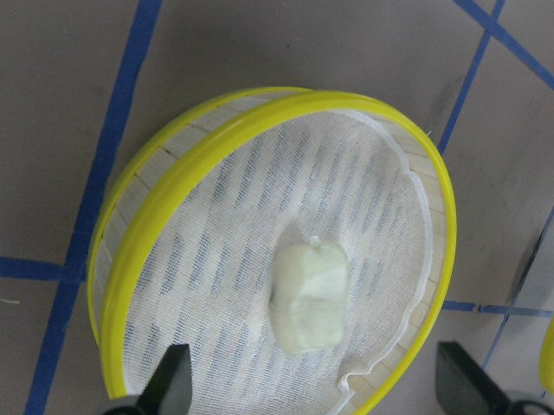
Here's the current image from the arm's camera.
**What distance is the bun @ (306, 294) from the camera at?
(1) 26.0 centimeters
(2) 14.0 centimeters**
(1)

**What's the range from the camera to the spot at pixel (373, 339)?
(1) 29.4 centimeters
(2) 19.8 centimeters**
(1)

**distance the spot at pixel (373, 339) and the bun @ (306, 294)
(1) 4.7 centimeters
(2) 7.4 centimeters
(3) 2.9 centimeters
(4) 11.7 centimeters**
(2)

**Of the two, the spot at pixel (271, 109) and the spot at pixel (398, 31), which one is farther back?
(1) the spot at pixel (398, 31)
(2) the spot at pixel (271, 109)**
(1)

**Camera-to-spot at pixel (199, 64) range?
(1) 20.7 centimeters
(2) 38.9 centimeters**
(1)

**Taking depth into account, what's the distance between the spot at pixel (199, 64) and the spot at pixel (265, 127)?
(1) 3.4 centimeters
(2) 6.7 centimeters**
(2)

